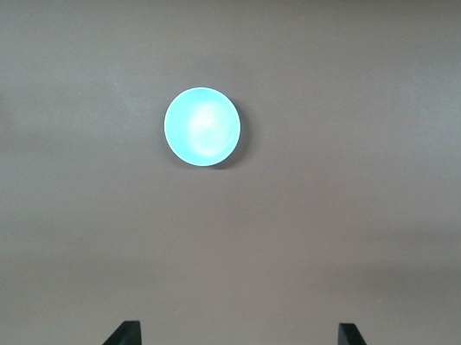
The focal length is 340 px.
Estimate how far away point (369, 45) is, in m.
0.530
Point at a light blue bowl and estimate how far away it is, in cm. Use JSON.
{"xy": [202, 120], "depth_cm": 55.2}
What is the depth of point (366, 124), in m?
0.551
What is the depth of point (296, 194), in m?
0.575
